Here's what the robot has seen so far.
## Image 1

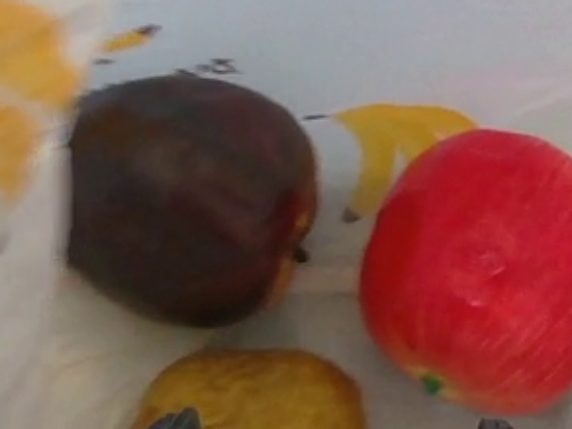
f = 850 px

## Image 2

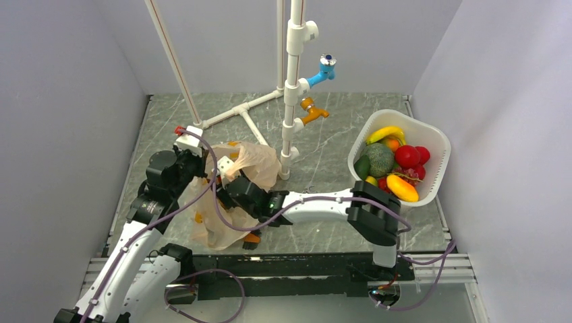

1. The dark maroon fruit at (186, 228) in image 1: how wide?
approx. 0.067 meters
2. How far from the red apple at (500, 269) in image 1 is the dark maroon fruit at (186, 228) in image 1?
approx. 0.082 meters
